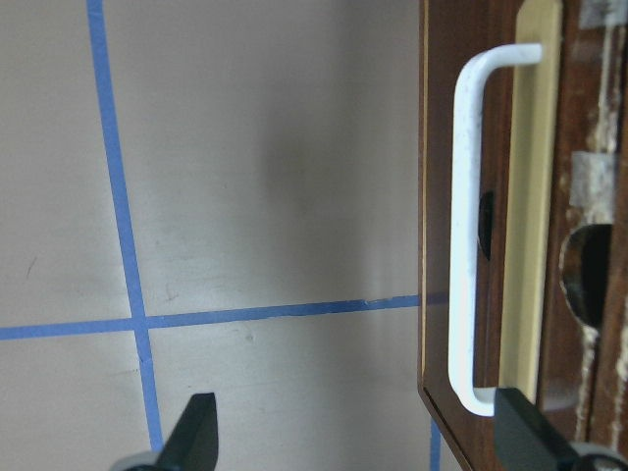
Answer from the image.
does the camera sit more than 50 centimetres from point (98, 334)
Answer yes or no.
no
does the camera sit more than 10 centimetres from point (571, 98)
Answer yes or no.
yes
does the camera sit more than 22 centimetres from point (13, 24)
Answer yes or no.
yes
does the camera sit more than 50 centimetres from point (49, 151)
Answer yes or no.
no
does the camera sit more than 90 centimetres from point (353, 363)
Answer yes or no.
no
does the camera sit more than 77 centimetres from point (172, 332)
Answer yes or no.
no
